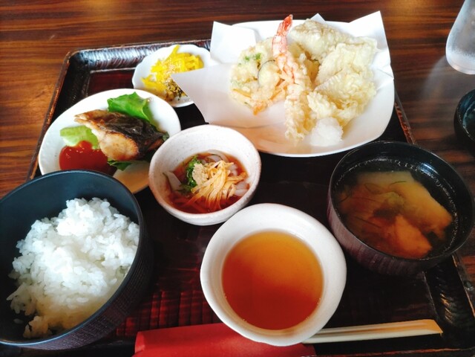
1. What width must the gripper clear to close on the wooden chopstick?
10 mm
2. How wide does the hand have to open to take the grilled fish fillet?
42 mm
3. the small white bowl at x=294, y=228 how wide
101 mm
4. What's the biggest dimension of the grilled fish fillet?
80 mm
5. Could you estimate how far the wooden chopstick is from the camera?
336 mm
6. Check the length of the white ceramic dish at x=273, y=117.
218 mm
